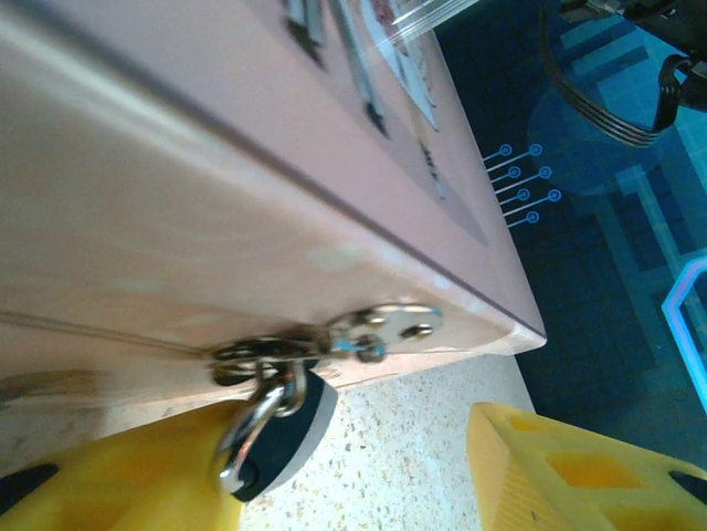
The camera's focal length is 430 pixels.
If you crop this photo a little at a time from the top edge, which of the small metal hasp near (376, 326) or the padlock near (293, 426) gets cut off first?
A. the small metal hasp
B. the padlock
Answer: A.
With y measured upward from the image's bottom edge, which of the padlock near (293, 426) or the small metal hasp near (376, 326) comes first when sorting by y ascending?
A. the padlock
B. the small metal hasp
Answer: A.
